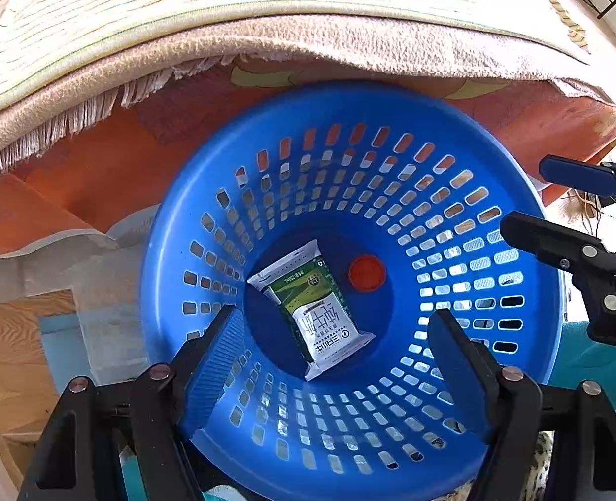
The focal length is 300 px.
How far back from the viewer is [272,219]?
29.9 cm

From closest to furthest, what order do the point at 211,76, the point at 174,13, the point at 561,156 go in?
the point at 174,13, the point at 211,76, the point at 561,156

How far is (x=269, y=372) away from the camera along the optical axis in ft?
0.98

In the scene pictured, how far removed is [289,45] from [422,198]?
19.9 cm

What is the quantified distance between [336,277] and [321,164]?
0.17 metres

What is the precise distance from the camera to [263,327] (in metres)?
0.34

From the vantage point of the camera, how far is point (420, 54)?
107 millimetres

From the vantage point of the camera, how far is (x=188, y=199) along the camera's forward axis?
14.1 cm

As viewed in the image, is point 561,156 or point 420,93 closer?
point 420,93

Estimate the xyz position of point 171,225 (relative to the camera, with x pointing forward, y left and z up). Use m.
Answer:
(0.133, 0.064, 0.011)

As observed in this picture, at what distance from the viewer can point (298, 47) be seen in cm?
8.7

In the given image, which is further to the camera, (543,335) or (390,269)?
(390,269)

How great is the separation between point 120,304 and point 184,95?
1.076ft

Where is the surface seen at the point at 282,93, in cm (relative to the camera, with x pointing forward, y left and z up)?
(14.2, 1.4, 8.1)

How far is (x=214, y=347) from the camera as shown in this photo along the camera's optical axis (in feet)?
0.30

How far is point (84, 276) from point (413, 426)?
1.401ft

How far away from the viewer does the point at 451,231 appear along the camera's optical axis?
0.813ft

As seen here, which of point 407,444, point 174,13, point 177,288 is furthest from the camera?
point 407,444

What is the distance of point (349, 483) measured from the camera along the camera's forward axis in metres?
0.13

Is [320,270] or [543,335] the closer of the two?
[543,335]

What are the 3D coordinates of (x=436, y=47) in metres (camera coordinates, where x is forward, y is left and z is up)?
(0.107, -0.058, 0.093)

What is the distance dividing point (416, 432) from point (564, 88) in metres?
0.27

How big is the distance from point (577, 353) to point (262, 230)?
0.42 metres
